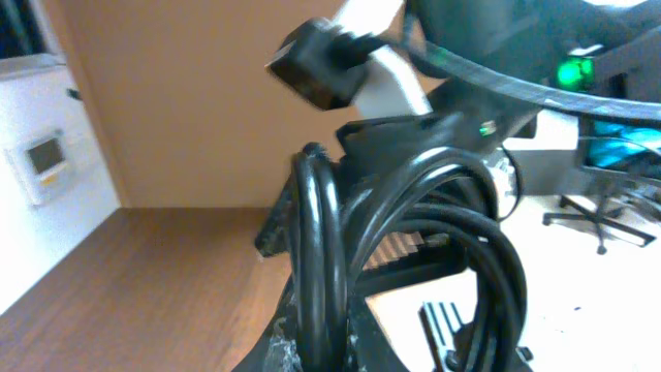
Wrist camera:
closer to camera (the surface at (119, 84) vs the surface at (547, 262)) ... The surface at (119, 84)
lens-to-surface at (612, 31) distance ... 18.3 cm
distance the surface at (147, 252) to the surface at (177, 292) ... 17.0 cm
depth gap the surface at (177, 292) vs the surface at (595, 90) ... 44.0 cm
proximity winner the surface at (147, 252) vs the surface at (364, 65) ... The surface at (364, 65)
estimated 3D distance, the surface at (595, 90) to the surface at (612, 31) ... 3.1 cm
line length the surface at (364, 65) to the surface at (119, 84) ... 81.5 cm
